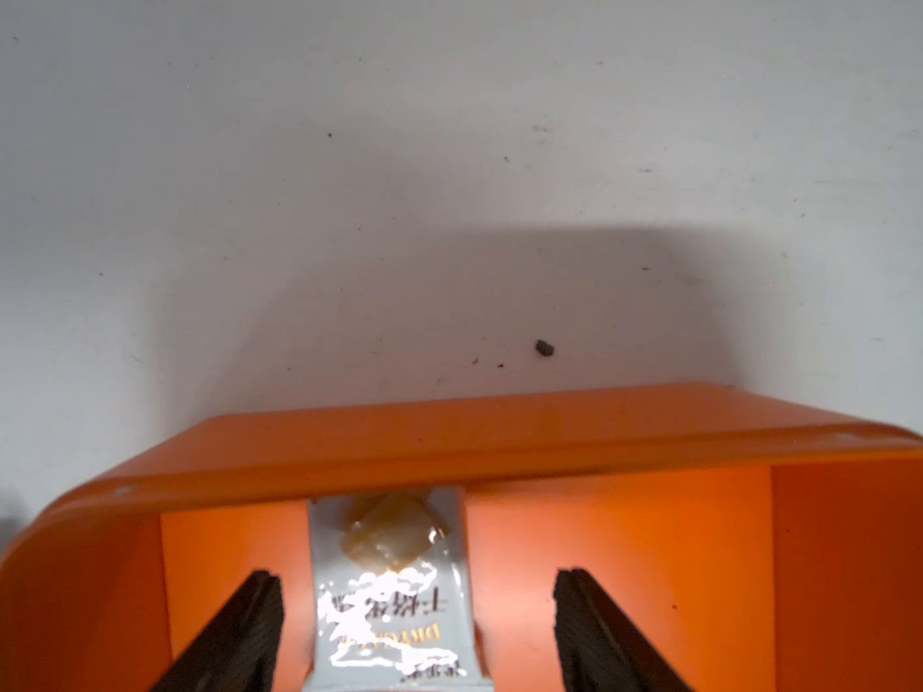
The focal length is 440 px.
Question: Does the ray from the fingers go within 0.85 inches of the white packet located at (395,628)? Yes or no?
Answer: No

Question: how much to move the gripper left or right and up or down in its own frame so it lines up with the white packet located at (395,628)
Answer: 0.7 centimetres left; 3.3 centimetres down

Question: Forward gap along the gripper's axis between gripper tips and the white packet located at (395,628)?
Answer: 1.2 centimetres

